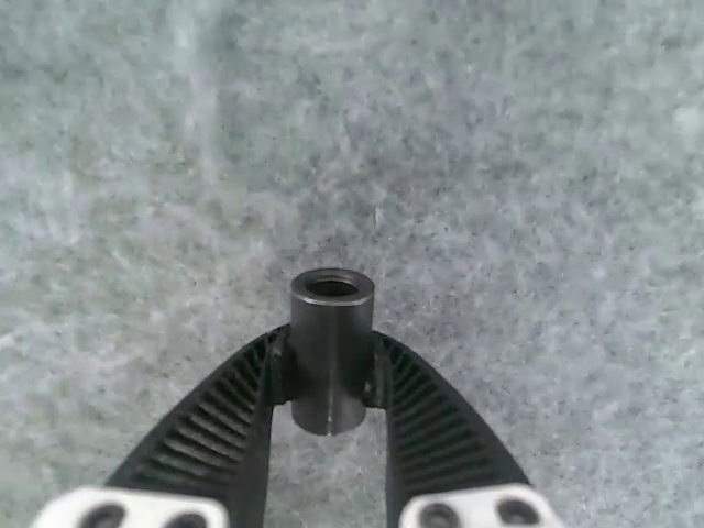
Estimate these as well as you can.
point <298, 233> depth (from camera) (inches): 5
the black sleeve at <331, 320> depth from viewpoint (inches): 4
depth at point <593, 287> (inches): 6
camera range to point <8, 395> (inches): 5
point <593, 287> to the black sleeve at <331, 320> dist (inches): 3
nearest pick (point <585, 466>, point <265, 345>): point <265, 345>
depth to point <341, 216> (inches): 5
